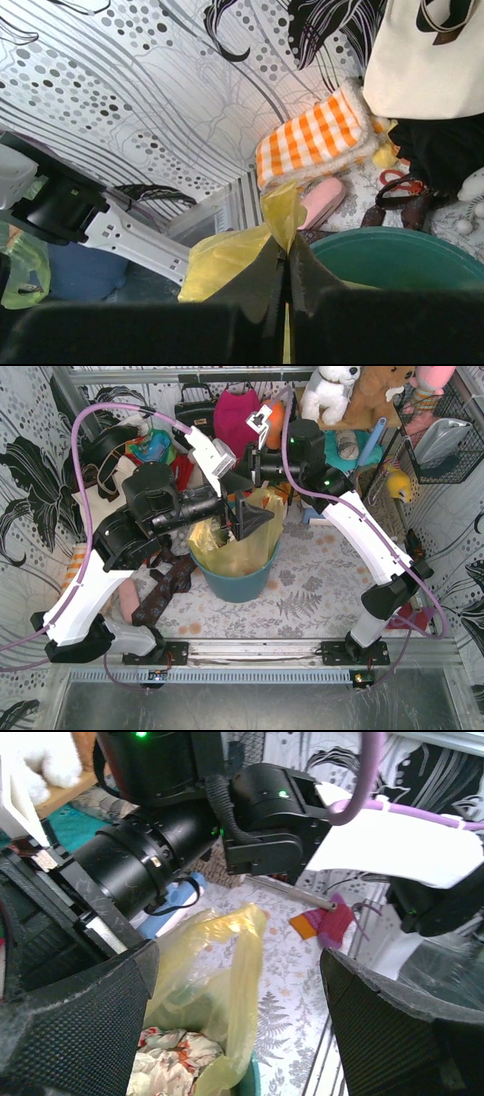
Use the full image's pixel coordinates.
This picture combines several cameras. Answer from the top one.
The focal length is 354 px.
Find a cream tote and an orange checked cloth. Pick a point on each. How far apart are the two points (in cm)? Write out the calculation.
Cream tote: at (448, 62), depth ≈ 53.0 cm
Orange checked cloth: at (311, 139), depth ≈ 70.8 cm
Gap across the image ≈ 21.5 cm
Depth gap = 70.8 - 53.0 = 17.8 cm
Straight-line distance = √(gap across the image² + depth gap²) = √(21.5² + 17.8²) = 27.9 cm
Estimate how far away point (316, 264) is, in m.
0.10
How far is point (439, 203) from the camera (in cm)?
57.0
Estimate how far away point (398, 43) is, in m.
0.61
